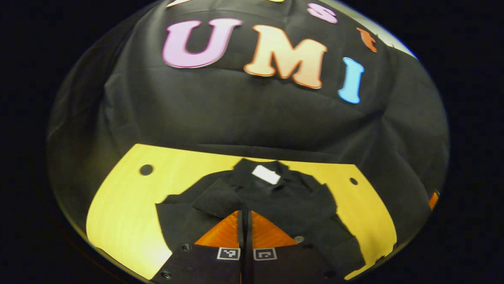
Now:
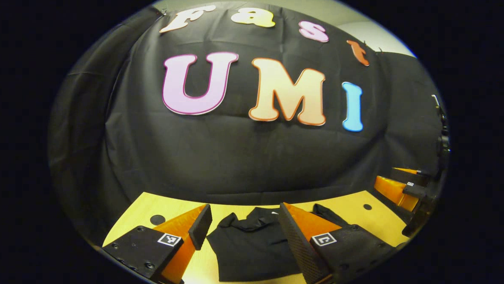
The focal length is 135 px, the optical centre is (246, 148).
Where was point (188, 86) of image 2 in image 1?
[189, 44]
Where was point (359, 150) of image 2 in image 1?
[352, 122]
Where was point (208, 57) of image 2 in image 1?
[211, 22]
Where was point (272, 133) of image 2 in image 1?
[266, 88]
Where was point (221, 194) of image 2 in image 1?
[211, 144]
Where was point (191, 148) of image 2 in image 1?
[186, 99]
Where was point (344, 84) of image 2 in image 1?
[345, 59]
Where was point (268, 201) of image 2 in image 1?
[256, 155]
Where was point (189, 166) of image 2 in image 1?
[183, 116]
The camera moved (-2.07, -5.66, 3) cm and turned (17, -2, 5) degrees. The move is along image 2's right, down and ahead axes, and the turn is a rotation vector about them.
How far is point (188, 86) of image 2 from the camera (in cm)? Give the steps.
In image 1: (189, 44)
Lens distortion: too large to triangulate
Estimated depth ≈ 44.8 cm
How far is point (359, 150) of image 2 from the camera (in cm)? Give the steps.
In image 1: (352, 122)
Lens distortion: too large to triangulate
Estimated depth ≈ 58.2 cm
